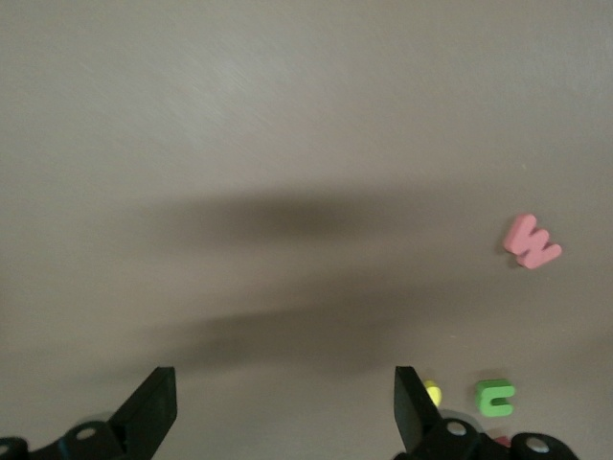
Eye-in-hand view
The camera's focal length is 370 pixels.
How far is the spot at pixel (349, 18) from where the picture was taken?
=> 19.3 cm
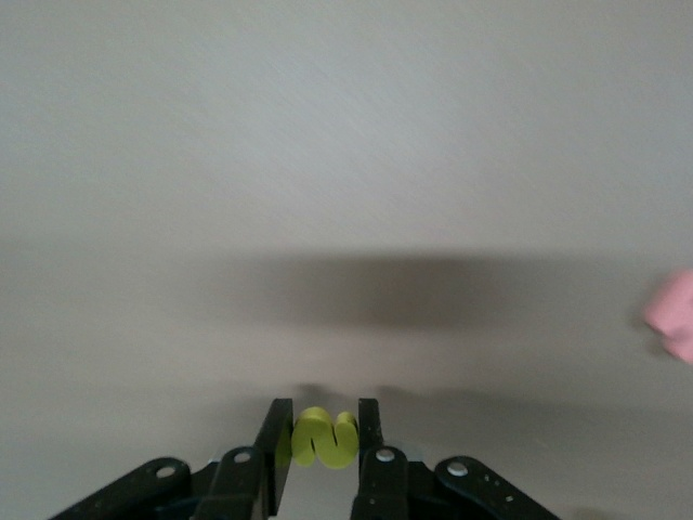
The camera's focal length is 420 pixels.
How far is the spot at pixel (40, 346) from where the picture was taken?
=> 18.6 cm
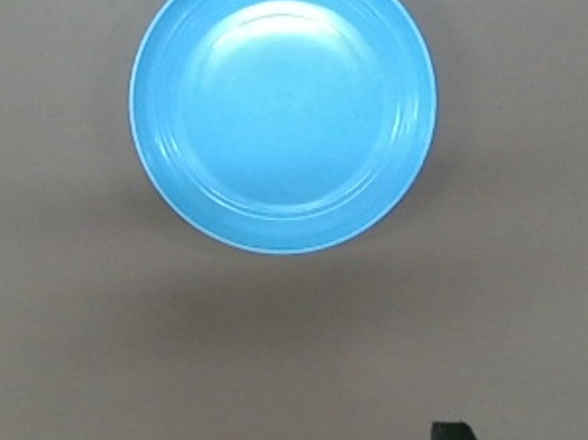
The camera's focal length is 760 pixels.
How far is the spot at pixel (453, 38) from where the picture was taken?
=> 50.3 cm
